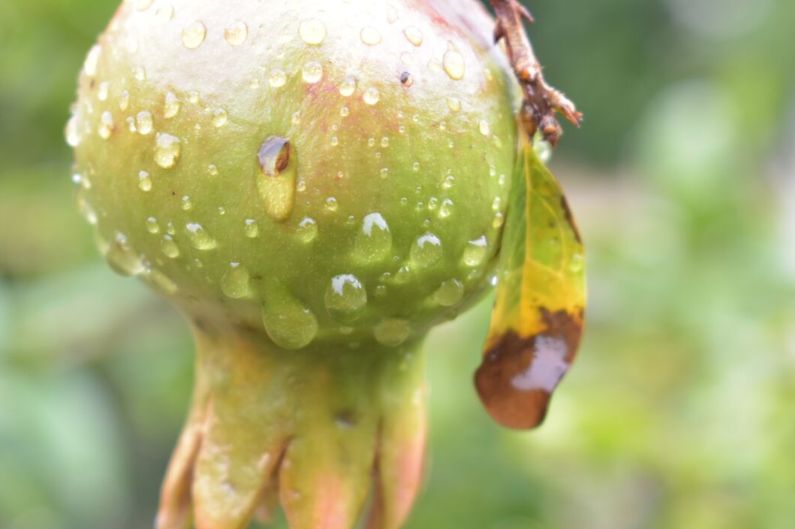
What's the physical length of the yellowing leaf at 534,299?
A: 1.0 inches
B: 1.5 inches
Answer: B
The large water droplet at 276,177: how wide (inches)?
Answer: 0.2 inches
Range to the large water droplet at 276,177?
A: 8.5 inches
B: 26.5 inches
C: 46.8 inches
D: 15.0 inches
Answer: A
